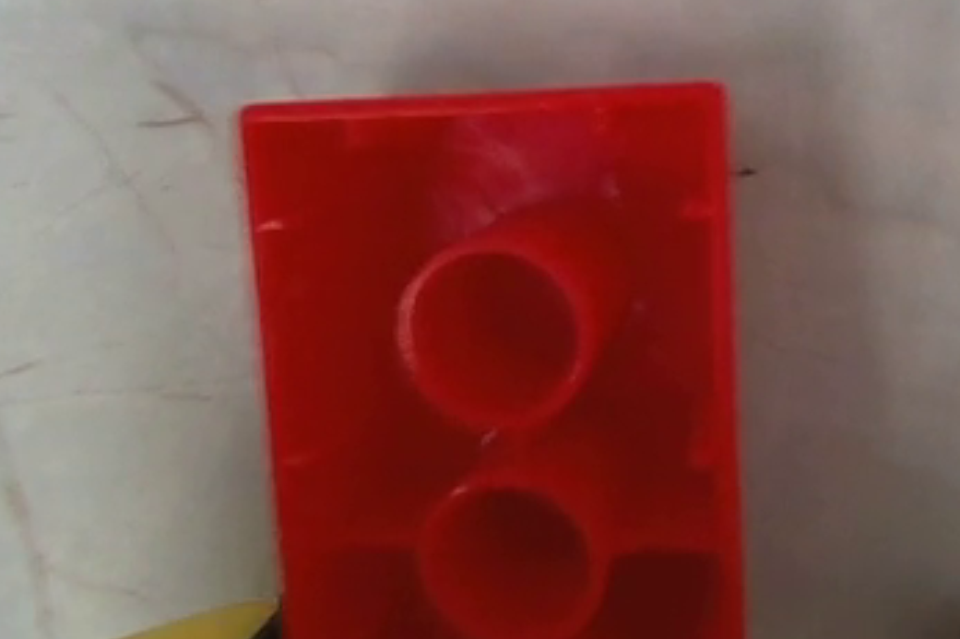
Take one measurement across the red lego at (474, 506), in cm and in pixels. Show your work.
Physical size: about 3.1 cm
Edges: (279, 515), (738, 494)
Size in pixels = sqrt((738 - 279)^2 + (515 - 494)^2) = 459 px
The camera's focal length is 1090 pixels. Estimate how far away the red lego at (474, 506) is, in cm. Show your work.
Distance = focal length * physical size / size in pixels = 1090 * 3.1 / 459 = 7.4 cm
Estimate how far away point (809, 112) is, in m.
0.09
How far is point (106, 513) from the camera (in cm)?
10.0
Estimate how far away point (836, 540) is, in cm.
9.2
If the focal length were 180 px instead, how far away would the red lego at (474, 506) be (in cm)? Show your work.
Distance = focal length * physical size / size in pixels = 180 * 3.1 / 459 = 1.2 cm
